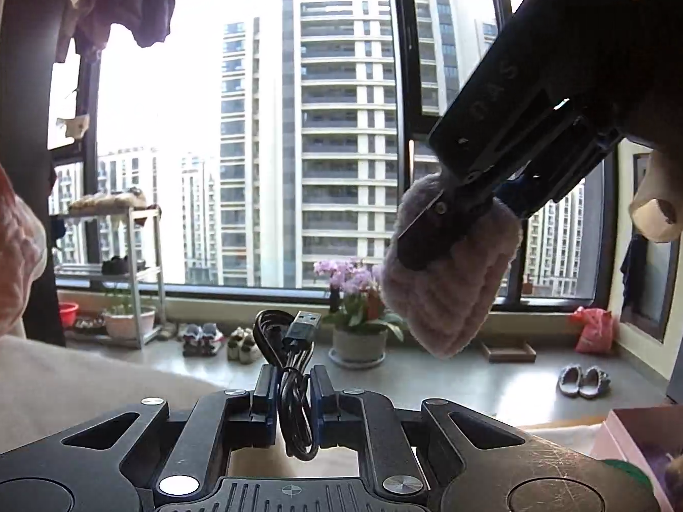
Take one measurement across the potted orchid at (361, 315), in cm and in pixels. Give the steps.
Actual size ≈ 51.5 cm
Endpoints: (352, 259), (370, 366)
Size in the image = √((370 − 352)² + (366 − 259)²) = 109 px
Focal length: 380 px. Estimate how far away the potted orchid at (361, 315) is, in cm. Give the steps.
Distance from the camera = focal length × actual size / size in the image = 380 × 51.5 / 109 = 179.5 cm
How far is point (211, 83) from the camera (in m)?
2.004
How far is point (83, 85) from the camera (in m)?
1.995
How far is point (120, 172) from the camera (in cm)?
219.9
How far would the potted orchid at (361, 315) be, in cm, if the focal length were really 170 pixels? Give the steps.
Distance from the camera = focal length × actual size / size in the image = 170 × 51.5 / 109 = 80.3 cm
